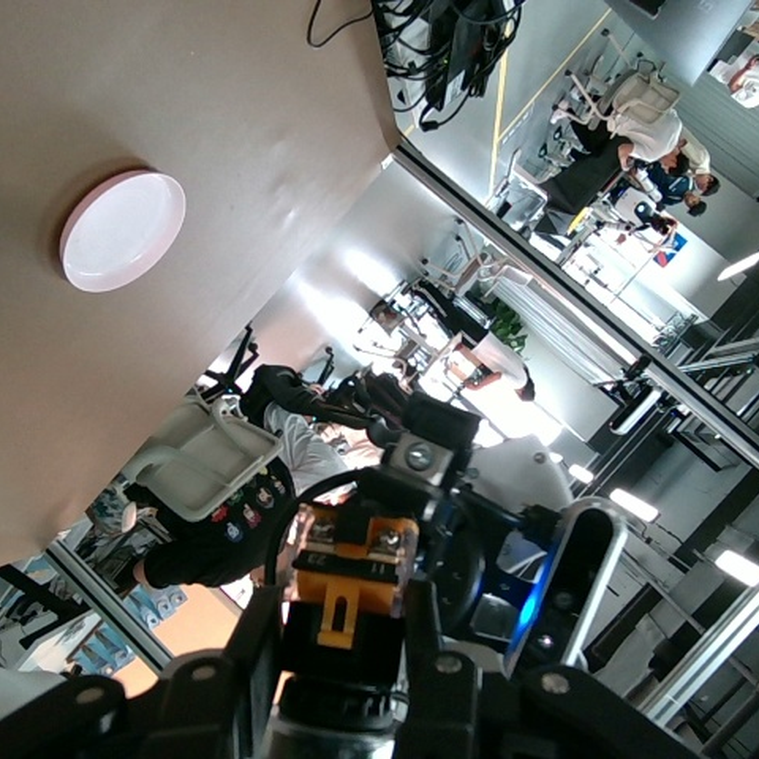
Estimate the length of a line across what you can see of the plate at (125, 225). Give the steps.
Physical size ≈ 18.2 cm
Edges: (70, 280), (172, 178)
Apparent size = √((172 - 70)² + (280 - 178)²) = 144 px
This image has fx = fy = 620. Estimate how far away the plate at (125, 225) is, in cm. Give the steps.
Depth = focal length × physical size / apparent size = 620 × 18.2 / 144 = 78.4 cm
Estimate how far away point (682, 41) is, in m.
0.912
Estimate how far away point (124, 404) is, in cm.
116.4
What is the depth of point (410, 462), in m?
0.332
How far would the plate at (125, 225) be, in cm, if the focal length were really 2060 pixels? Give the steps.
Depth = focal length × physical size / apparent size = 2060 × 18.2 / 144 = 260.4 cm
